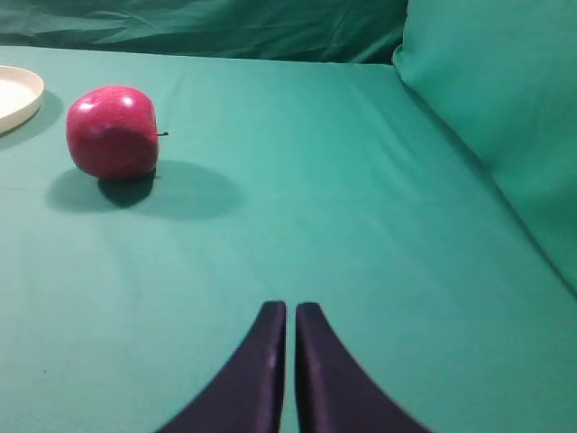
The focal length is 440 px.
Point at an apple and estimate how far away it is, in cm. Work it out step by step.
Position in the image: (111, 124)
Edge pixels: (105, 87), (118, 180)
Apparent size = √((118 - 105)² + (180 - 87)²) = 94 px
True size ≈ 7.7 cm
Distance = focal length · true size / apparent size = 440 · 7.7 / 94 = 36.0 cm
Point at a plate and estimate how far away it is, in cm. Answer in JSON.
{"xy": [21, 85], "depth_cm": 53.5}
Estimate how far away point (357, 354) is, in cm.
27.1
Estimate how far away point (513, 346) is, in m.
0.280
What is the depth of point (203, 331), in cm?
27.9
